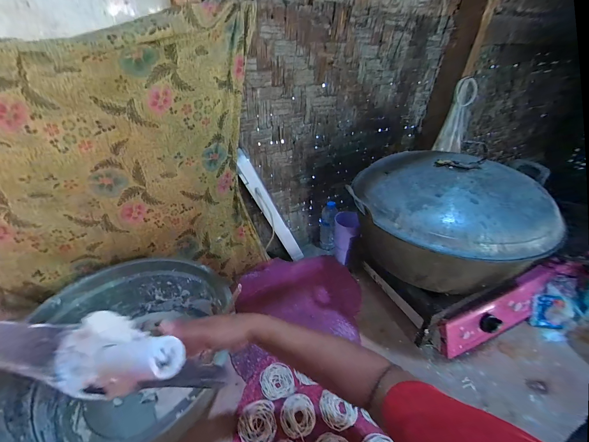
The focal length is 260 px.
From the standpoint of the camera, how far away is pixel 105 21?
48.8cm

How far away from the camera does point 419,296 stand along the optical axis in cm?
63.8

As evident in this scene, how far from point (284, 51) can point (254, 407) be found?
2.819ft

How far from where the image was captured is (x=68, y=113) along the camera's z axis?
471mm

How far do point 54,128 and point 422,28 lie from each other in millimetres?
1021

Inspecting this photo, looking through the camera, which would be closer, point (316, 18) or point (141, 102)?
point (141, 102)

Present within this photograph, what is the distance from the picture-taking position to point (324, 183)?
1.030m

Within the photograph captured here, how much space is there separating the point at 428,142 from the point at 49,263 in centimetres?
126.2

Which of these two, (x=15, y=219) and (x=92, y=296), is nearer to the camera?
(x=15, y=219)

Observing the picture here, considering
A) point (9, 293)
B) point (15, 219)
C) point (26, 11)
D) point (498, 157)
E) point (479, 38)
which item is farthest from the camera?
point (498, 157)

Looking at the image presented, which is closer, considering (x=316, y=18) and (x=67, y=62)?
(x=67, y=62)

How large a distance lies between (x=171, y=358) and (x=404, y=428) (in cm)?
29.5

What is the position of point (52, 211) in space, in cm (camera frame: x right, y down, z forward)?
(-50.3, -2.0, 54.4)

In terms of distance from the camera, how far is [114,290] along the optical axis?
0.670 meters

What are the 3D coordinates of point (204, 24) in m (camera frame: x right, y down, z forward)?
(-0.178, -0.386, 0.516)

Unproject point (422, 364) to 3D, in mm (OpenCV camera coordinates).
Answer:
(314, 353, 644)

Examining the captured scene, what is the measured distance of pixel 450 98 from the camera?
37.04 inches

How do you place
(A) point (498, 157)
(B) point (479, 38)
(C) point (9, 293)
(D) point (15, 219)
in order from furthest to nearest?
(A) point (498, 157) > (B) point (479, 38) > (C) point (9, 293) > (D) point (15, 219)

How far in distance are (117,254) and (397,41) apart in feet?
3.367

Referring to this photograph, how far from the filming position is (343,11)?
70.6cm

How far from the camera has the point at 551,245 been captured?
1.647 ft

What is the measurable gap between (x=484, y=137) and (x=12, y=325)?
1.556 metres

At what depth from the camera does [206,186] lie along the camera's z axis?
675 millimetres
